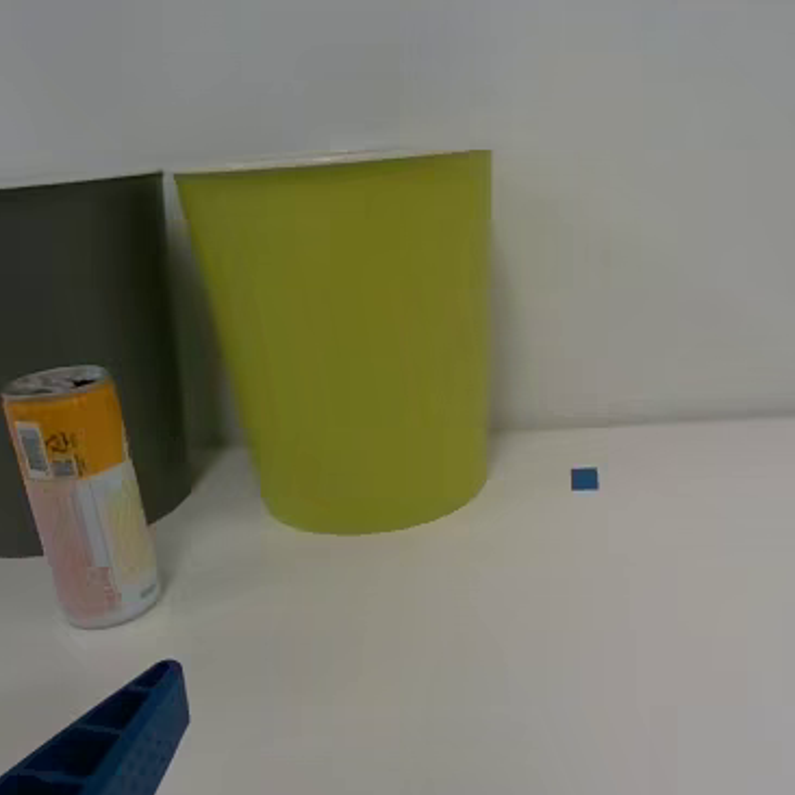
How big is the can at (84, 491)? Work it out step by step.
Actual size ≈ 13.9 cm
Edge pixels: (51, 370), (121, 621)
Size in pixels = √((121 - 51)² + (621 - 370)²) = 261 px
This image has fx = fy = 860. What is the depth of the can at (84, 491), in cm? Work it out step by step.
Depth = focal length × actual size / size in pixels = 860 × 13.9 / 261 = 45.8 cm
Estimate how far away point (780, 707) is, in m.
0.370
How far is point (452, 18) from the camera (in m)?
0.598
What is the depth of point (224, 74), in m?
0.614
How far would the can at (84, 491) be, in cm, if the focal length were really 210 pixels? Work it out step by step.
Depth = focal length × actual size / size in pixels = 210 × 13.9 / 261 = 11.2 cm
